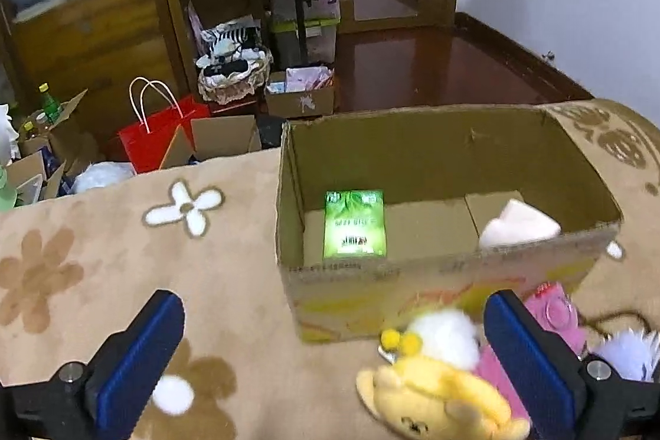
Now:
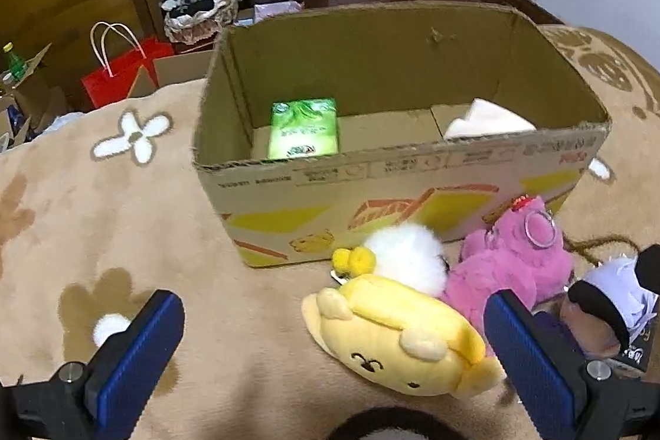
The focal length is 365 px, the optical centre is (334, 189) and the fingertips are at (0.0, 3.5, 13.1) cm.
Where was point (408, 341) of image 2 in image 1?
[451, 407]
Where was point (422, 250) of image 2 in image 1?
[461, 333]
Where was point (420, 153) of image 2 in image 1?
[466, 260]
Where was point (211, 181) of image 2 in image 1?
[292, 280]
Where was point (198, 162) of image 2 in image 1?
[282, 264]
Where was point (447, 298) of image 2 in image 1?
[480, 373]
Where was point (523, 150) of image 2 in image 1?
[549, 251]
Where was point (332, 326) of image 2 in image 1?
[386, 397]
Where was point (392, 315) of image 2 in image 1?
[437, 387]
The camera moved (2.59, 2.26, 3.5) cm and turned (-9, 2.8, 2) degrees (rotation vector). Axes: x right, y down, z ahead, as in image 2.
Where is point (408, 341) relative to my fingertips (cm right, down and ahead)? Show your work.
Same point in image 1: (451, 407)
Lens distortion: too large to triangulate
Estimated depth ≈ 14.1 cm
Right of the camera ≈ 3.1 cm
Down from the camera ≈ 6.3 cm
Offset = (right, down, depth) - fingertips = (3.1, 6.3, 14.1) - (0.0, 3.5, 13.1) = (3.1, 2.8, 1.0) cm
Between the fingers? no
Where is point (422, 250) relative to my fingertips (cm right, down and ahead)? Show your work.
Same point in image 1: (461, 333)
Lens distortion: too large to triangulate
Estimated depth ≈ 20.0 cm
Right of the camera ≈ 5.0 cm
Down from the camera ≈ 3.4 cm
Offset = (right, down, depth) - fingertips = (5.0, 3.4, 20.0) - (0.0, 3.5, 13.1) = (5.0, -0.1, 6.9) cm
Between the fingers? no
